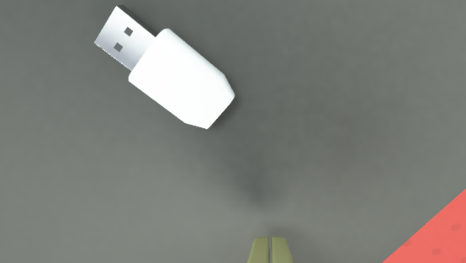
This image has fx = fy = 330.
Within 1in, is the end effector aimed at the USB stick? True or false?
False
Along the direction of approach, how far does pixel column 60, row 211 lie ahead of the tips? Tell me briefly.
Pixel column 60, row 211 lies ahead of the gripper tips, along the gripper axis, by 0.5in.
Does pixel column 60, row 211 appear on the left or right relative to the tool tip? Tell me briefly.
Aligning the TCP with pixel column 60, row 211 requires a shift to the left.
